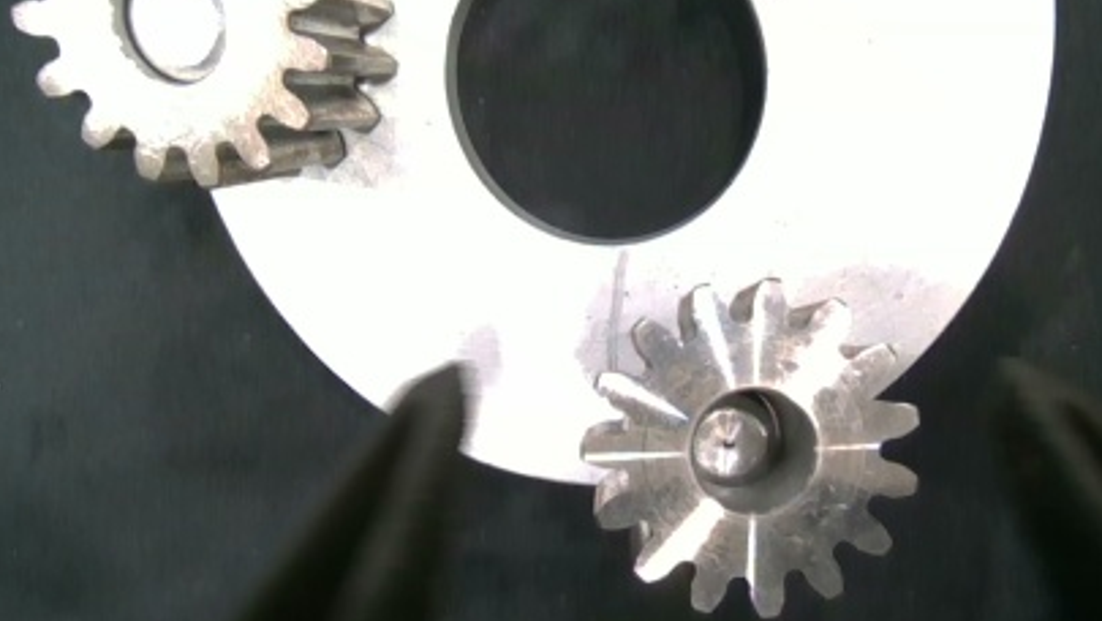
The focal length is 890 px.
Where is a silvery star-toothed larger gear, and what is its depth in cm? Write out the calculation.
Position in the image: (738, 453)
Edges: (749, 290), (749, 592)
Size in pixels = 592 - 290 = 302 px
True size ≈ 3.9 cm
Depth = focal length * true size / size in pixels = 890 * 3.9 / 302 = 11.5 cm
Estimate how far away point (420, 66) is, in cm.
14.1
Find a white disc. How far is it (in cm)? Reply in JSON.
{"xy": [412, 276], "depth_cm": 15.2}
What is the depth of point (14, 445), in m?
0.17
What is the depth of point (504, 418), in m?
0.16
